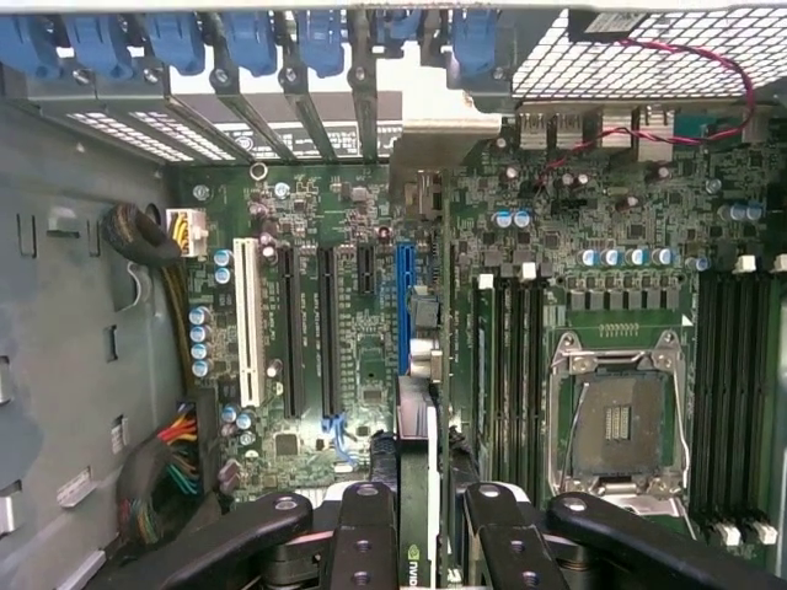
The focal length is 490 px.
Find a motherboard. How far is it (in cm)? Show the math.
Position in the image: (594, 298)
Edges: (193, 344), (774, 344)
Size in the image = 774 − 193 = 581 px
Real size ≈ 31.3 cm
Distance = focal length × real size ÷ size in the image = 490 × 31.3 ÷ 581 = 26.4 cm
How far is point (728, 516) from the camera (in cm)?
26.6
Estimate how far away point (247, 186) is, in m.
0.249
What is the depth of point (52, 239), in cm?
16.2
